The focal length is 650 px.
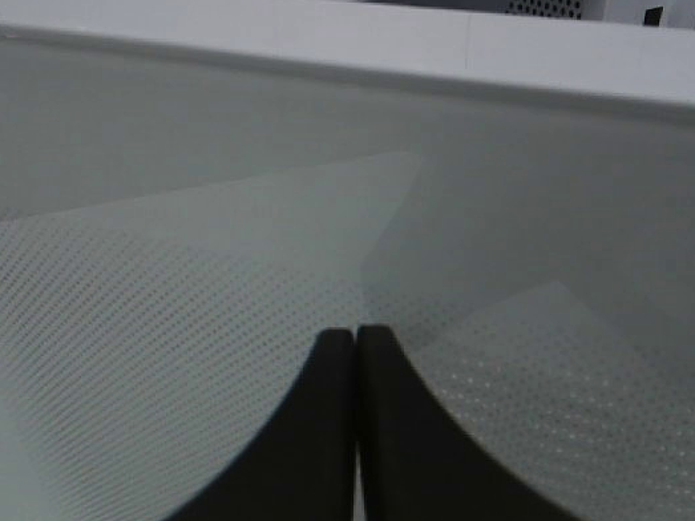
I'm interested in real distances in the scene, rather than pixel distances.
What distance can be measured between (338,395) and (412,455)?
0.062 feet

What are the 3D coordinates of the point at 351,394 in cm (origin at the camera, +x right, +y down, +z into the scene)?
(0.1, 2.0, 10.1)

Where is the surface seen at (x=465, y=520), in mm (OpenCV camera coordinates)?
(11, 25, 64)

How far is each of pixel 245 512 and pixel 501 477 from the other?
0.03m

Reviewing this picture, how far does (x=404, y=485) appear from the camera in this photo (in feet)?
0.23

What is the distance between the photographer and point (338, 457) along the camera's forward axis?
0.272ft

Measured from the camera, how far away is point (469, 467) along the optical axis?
0.07m

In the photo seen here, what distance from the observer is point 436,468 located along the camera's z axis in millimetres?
75

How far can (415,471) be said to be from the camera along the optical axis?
0.244ft

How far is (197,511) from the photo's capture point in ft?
0.22

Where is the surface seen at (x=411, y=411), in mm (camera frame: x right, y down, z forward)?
(9, 20, 89)

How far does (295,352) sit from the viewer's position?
0.468 ft

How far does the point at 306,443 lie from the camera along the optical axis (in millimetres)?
82

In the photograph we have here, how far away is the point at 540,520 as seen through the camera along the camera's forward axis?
0.211 feet
